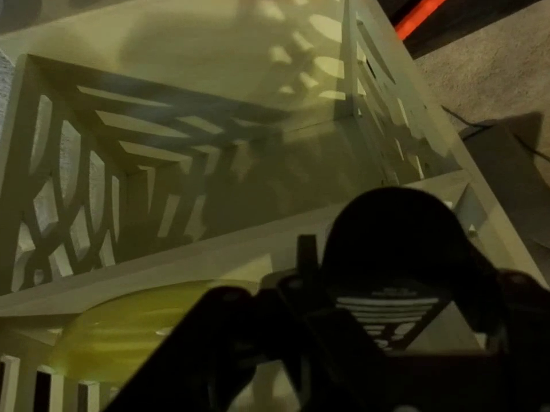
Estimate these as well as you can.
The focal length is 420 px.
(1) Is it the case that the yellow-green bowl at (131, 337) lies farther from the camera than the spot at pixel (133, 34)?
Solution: no
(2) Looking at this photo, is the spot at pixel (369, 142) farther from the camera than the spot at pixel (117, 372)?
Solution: yes
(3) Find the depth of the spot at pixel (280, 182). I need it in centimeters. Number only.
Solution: 63.6
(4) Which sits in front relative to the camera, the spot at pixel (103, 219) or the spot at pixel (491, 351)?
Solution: spot at pixel (491, 351)
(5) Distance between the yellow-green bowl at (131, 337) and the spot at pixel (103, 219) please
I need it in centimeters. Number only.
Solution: 20.9
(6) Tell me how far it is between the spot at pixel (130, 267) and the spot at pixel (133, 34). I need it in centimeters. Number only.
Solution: 31.3
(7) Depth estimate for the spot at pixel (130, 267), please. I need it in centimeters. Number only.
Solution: 32.1
